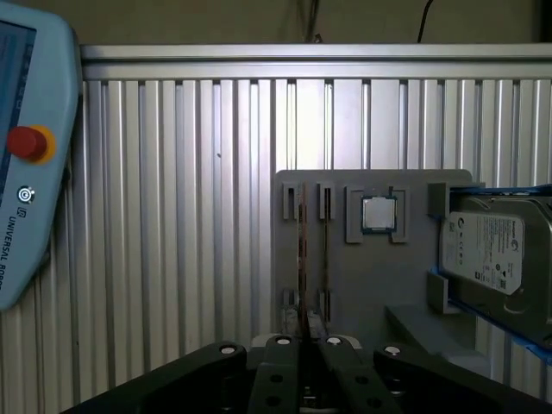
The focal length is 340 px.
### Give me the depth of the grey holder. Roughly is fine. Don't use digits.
Thirty-six centimetres

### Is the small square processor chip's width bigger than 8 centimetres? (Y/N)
N

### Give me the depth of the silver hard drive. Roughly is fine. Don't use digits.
Twenty-seven centimetres

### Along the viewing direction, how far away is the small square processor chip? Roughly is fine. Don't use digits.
Thirty-four centimetres

